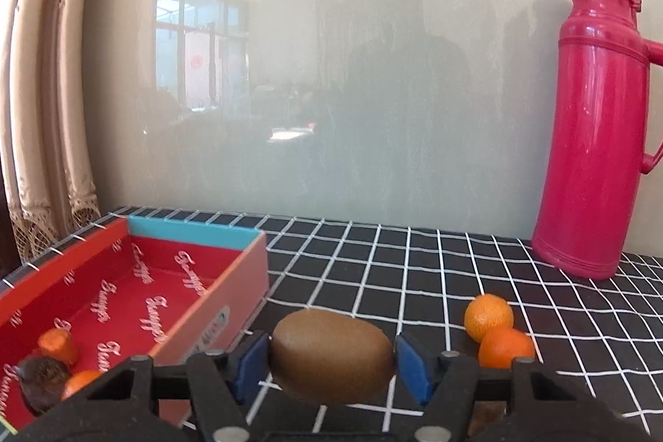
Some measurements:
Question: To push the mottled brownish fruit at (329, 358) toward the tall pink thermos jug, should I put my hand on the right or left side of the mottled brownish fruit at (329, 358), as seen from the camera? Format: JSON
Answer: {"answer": "left"}

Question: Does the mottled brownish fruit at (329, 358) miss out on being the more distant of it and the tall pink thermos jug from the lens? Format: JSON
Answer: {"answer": "yes"}

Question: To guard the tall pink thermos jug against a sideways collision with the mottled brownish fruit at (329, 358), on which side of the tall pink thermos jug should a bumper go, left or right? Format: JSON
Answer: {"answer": "left"}

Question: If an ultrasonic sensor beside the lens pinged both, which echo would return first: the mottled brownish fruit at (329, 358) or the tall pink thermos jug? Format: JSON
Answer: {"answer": "the mottled brownish fruit"}

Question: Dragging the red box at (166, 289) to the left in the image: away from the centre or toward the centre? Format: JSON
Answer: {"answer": "away from the centre"}

